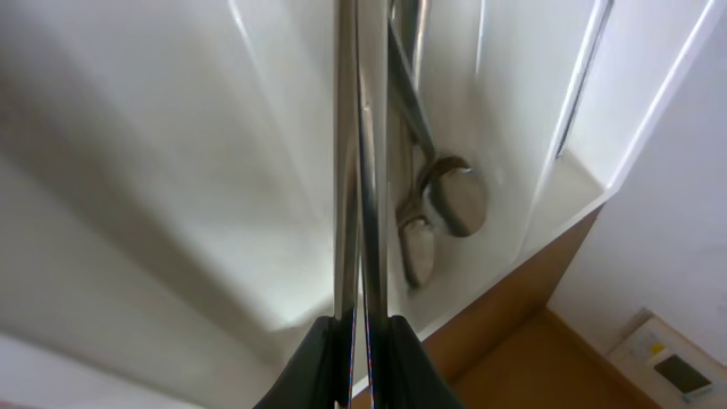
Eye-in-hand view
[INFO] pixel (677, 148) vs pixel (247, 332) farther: pixel (677, 148)
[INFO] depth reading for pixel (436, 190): 21.2 centimeters
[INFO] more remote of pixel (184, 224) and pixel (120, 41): pixel (184, 224)
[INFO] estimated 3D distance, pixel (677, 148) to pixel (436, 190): 38.6 centimeters
